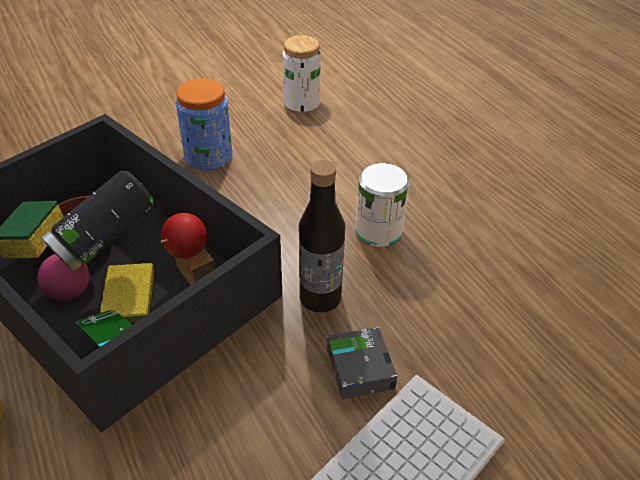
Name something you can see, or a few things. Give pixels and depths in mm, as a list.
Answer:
- ball [62, 279]: 889 mm
- card [103, 326]: 851 mm

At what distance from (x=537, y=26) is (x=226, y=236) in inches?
39.93

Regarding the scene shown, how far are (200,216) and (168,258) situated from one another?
0.273 feet

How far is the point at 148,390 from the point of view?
2.688 feet

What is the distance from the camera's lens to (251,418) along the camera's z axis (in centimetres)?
80.8

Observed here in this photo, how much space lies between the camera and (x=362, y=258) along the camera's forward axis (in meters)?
1.00

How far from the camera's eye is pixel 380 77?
4.538 ft

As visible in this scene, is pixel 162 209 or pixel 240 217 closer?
pixel 240 217

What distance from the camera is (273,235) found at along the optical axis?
86.5 cm

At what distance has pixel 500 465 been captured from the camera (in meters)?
0.77

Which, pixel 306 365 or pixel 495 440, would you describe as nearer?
pixel 495 440

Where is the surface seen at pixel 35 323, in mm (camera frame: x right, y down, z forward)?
(-323, 95, 756)

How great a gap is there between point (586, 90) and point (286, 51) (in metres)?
0.62

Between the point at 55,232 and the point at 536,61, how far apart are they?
1.07m

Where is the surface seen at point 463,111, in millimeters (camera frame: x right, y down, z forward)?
(279, -250, 1296)

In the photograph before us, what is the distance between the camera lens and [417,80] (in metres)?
1.38

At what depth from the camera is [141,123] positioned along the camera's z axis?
4.105 feet

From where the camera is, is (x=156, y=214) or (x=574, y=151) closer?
(x=156, y=214)
